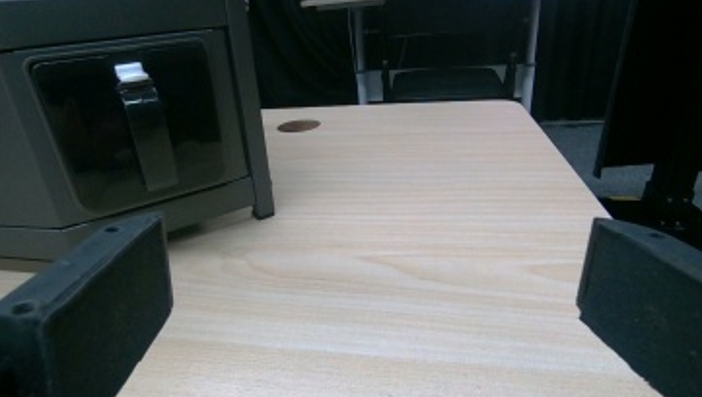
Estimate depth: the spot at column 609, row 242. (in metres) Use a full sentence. Seen from the camera, the spot at column 609, row 242 lies at a depth of 0.085 m.
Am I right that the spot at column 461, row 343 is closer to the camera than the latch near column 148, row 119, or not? yes
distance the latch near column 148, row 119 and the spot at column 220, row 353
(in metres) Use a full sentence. The vector from the latch near column 148, row 119 to the spot at column 220, row 353 has a length of 0.147 m.
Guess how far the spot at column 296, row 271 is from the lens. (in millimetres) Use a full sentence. The distance between the lens and the spot at column 296, row 271 is 289 mm.
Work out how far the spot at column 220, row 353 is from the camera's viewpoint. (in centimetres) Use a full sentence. The depth of the spot at column 220, row 353 is 22.3 cm.
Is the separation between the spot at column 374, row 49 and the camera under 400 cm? yes
